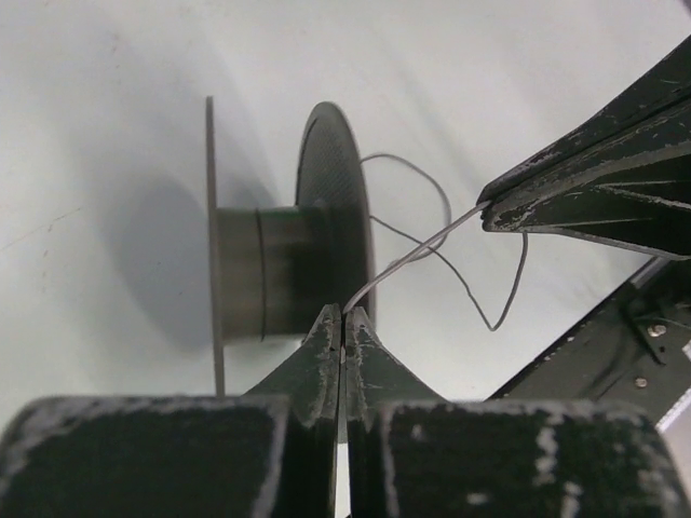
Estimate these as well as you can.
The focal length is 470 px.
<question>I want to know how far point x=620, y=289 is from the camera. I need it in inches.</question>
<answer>around 18.3 in</answer>
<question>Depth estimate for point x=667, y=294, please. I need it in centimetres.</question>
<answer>around 46.2 cm</answer>
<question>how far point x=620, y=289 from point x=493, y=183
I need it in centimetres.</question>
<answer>around 38.0 cm</answer>
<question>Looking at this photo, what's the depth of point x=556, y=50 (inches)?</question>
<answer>around 20.0 in</answer>
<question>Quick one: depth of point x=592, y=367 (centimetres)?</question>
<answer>around 43.6 cm</answer>
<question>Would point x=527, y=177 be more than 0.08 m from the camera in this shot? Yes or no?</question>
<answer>yes</answer>
